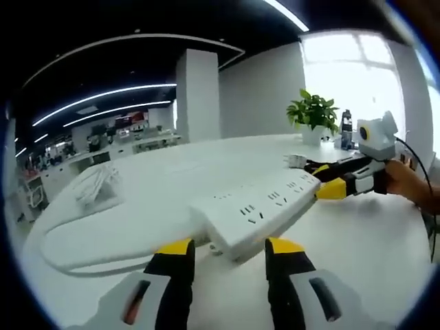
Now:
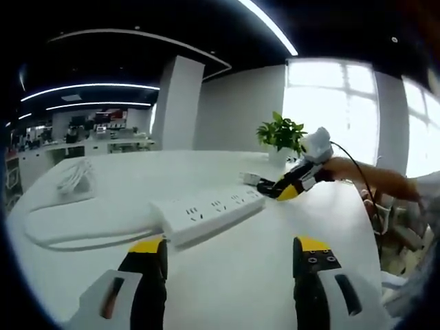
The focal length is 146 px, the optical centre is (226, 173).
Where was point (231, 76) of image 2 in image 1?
[246, 61]
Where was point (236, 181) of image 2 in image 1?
[282, 165]
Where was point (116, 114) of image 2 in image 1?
[137, 116]
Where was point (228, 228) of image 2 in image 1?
[292, 225]
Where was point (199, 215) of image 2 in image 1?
[258, 214]
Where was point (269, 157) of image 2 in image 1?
[303, 138]
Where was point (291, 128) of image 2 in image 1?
[321, 105]
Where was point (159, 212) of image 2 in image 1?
[202, 217]
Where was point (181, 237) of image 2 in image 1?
[238, 247]
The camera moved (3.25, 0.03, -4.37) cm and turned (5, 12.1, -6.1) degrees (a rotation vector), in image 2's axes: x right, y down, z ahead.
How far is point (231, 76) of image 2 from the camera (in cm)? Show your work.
In image 1: (246, 61)
Lens distortion: too large to triangulate
Depth by eye ~ 280.7 cm
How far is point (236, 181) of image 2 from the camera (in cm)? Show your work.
In image 1: (282, 165)
Lens distortion: small
Corrected for the turn = (282, 165) rotated by (-5, -12.1, 6.1) degrees = (249, 182)
Disparity in x = 249 - 236 = 13 px
Pixels from centre = 249 - 226 = 23 px
Depth = (focal length * move right - pixels from centre * move ahead) / disparity = (146 * 3.25 - 23 * (-4.37)) / 13 = (474.5 - (-100.51)) / 13 = 575.01 / 13 = 44.2 cm
